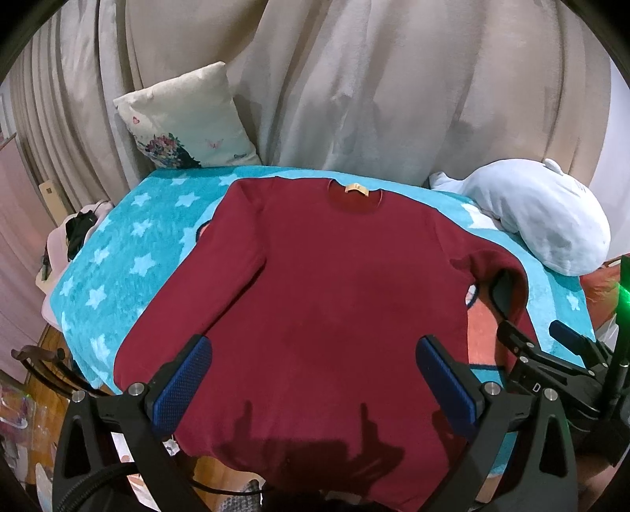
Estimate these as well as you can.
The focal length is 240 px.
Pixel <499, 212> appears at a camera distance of 389 mm.
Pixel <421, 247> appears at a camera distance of 355 mm.
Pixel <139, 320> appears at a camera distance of 270 mm.
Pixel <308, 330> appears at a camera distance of 271 mm.
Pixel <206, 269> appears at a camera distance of 315 mm.
